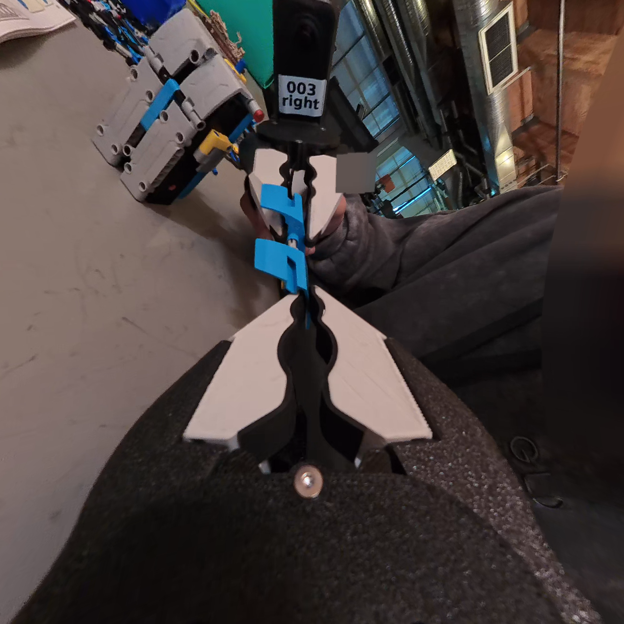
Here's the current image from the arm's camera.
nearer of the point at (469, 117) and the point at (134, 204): the point at (134, 204)
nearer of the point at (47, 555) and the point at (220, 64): the point at (47, 555)
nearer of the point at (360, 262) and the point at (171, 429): the point at (171, 429)
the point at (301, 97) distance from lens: 8.8 in
